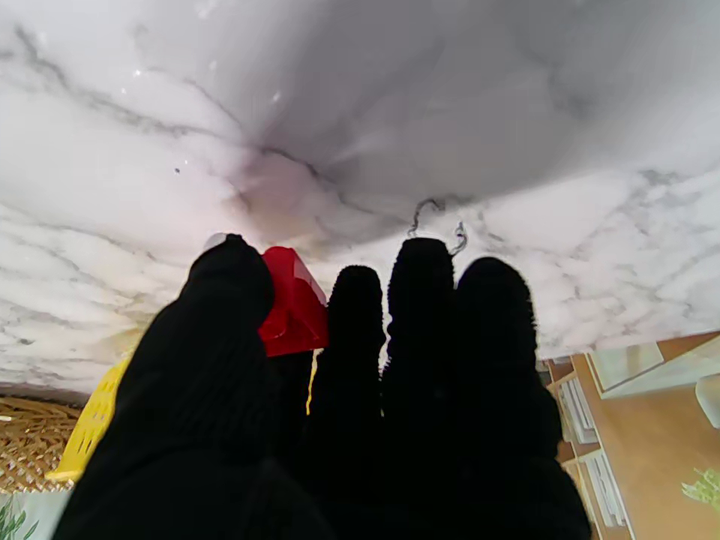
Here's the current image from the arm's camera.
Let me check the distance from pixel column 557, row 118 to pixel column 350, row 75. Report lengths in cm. Around 6.0 cm.
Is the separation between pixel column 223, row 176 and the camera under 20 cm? Yes.
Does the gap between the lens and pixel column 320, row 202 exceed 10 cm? Yes.
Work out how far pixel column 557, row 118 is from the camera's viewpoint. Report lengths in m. Around 0.116 m.
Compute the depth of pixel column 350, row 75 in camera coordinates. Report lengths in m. Around 0.095 m.
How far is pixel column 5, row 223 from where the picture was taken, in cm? Around 12.3 cm.
